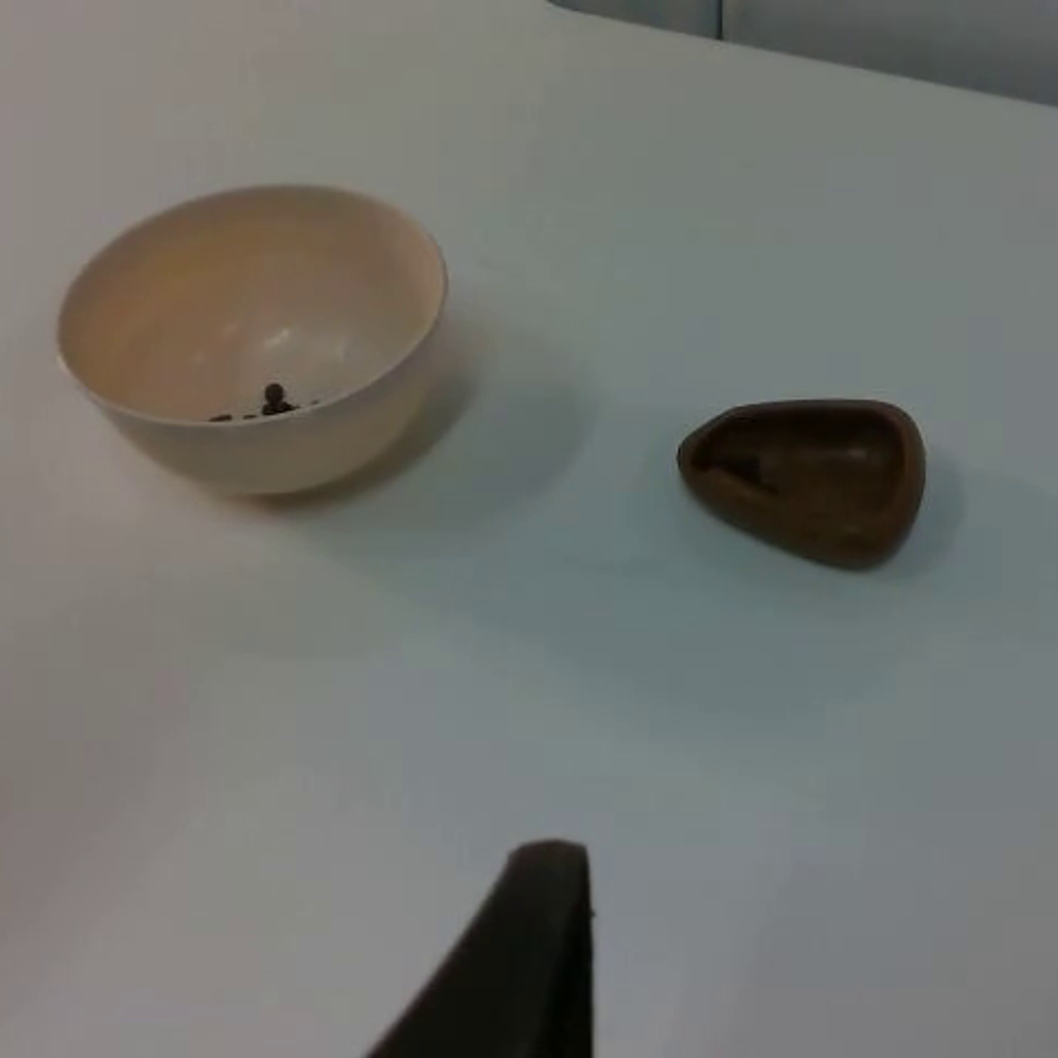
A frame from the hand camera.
Please work out how wide the cup is. [millimetres] Just the number. 89
Estimate the camera's range to the cup. [millimetres] Just the number. 523
